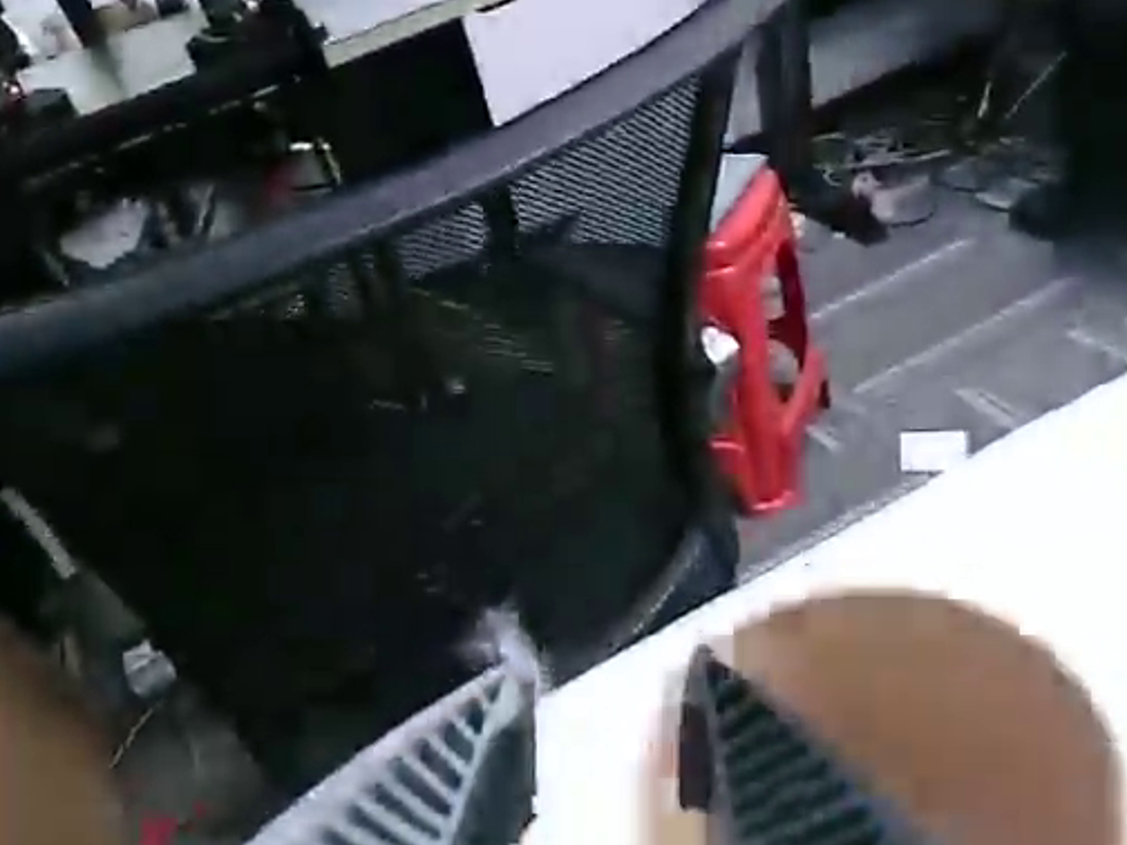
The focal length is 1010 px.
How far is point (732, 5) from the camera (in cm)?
50.4
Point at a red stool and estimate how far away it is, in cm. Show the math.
Position in the image: (759, 325)
Edges: (749, 180), (776, 510)
Span in pixels = sqrt((776 - 749)^2 + (510 - 180)^2) = 331 px
Actual span ≈ 46.7 cm
Depth = focal length * actual span / span in pixels = 1010 * 46.7 / 331 = 142.5 cm
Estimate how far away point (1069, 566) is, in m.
0.445
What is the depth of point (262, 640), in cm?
63.1
